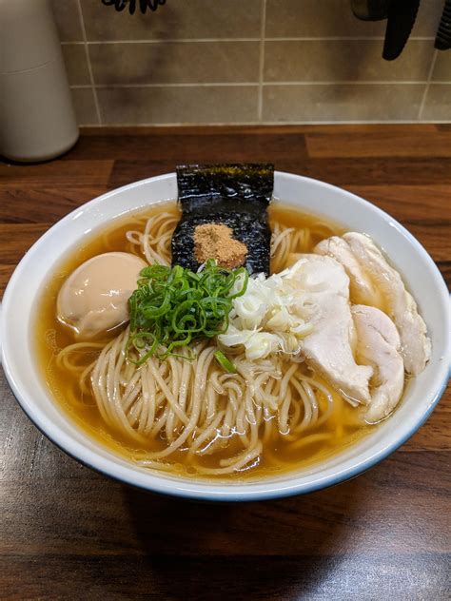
Prompt: Tell me how much more distant the nori seaweed sheet at pixel <226, 208> is than the sliced chicken chashu at pixel <330, 325>. Roughly is fine.
Response: around 3 inches

Prompt: Tell me how much more distant pixel <166, 88> is than pixel <368, 493>. Roughly is fine.
Response: around 7 inches

Prompt: Estimate how far from the lens pixel <9, 0> is. Roughly is fine.
Response: around 16 inches

